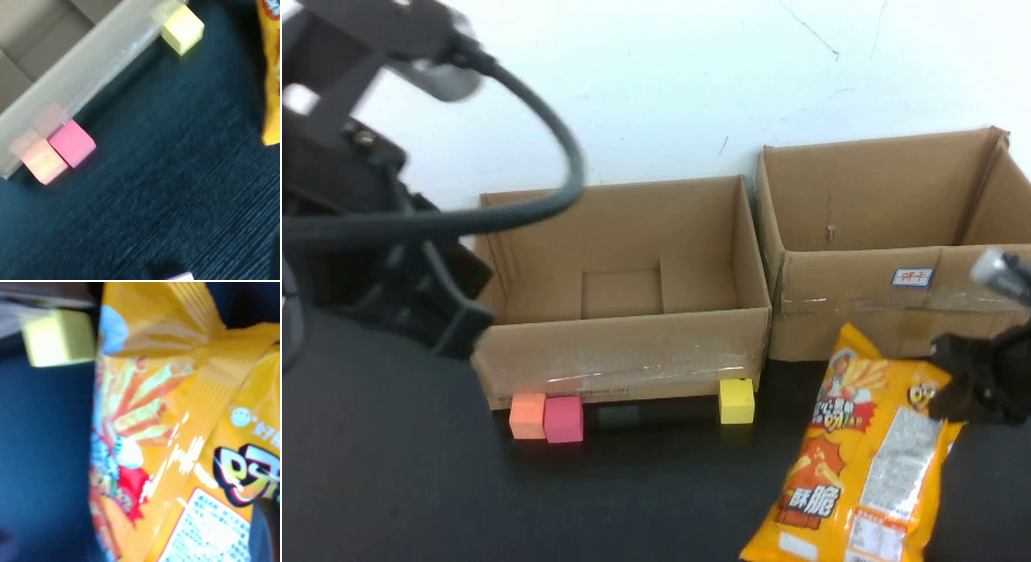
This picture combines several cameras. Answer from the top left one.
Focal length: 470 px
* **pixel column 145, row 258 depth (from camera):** 20.6 inches
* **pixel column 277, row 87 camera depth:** 20.3 inches
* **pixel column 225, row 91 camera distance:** 22.2 inches
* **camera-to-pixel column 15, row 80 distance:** 22.6 inches
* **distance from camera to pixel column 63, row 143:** 20.9 inches
